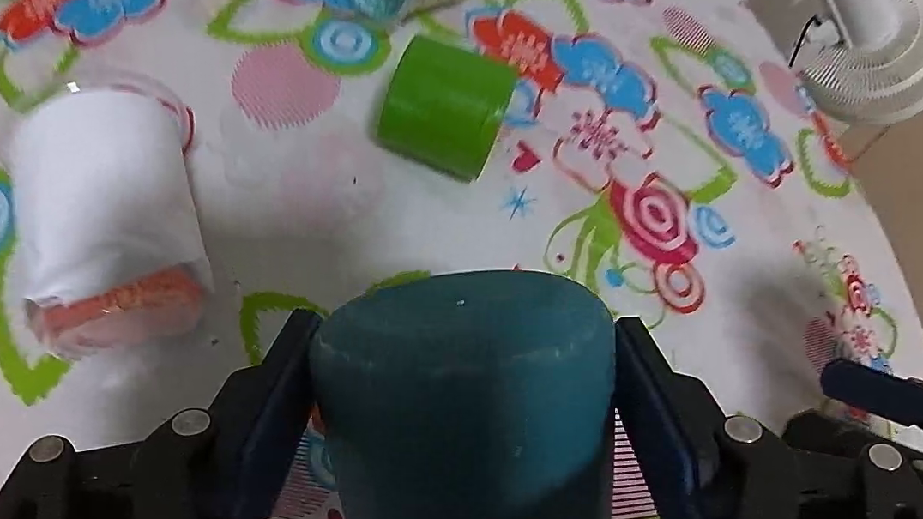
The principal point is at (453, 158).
Q1. Give the 3D coordinates of the white fan relative to the camera origin, in m, with the axis convention x right, y down, z forward.
A1. (0.609, -0.197, 0.576)

